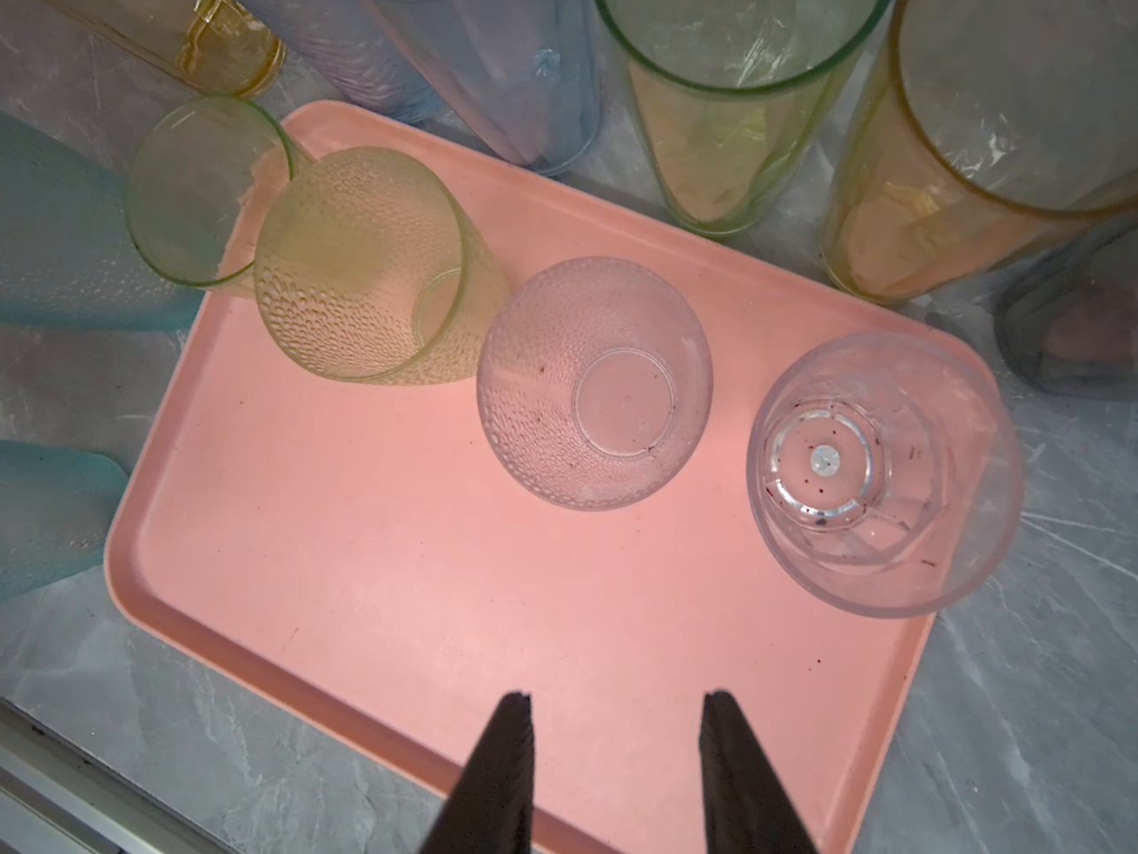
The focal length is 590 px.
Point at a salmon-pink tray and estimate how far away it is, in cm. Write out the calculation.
Position in the image: (330, 545)
Opposite edges: (175, 374), (915, 669)
Apparent span = √((915 − 175)² + (669 − 374)²) = 797 px
Physical span ≈ 38.7 cm
Distance = focal length × physical span ÷ apparent span = 590 × 38.7 ÷ 797 = 28.6 cm
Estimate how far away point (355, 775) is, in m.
0.289
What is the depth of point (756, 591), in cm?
27.2
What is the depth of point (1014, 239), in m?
0.158
